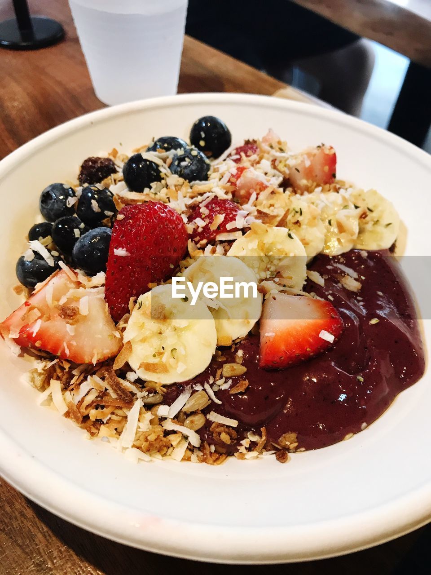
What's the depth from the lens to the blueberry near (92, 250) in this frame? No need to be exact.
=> 20 cm
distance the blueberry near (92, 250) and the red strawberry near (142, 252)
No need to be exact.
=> 2 cm
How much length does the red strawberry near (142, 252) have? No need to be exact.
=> 4 cm
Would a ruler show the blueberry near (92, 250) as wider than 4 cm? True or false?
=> false
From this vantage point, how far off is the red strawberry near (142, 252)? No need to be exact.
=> 19 cm
